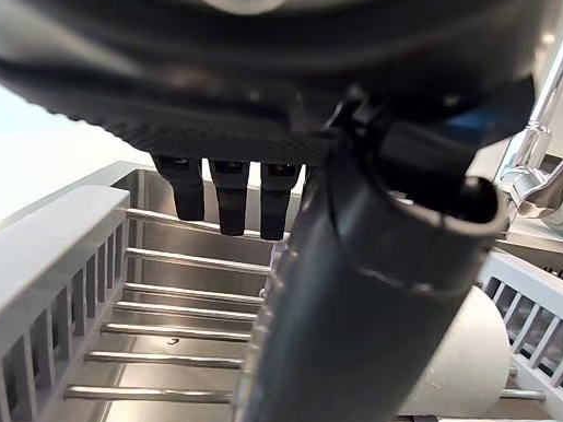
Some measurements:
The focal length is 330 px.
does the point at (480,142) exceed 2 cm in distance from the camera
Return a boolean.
True

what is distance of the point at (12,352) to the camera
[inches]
4.6 in

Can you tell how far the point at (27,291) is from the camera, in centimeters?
11.5 cm

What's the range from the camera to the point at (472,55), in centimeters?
4.5 cm

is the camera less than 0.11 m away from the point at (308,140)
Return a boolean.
True

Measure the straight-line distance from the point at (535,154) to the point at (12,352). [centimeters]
46.2 cm

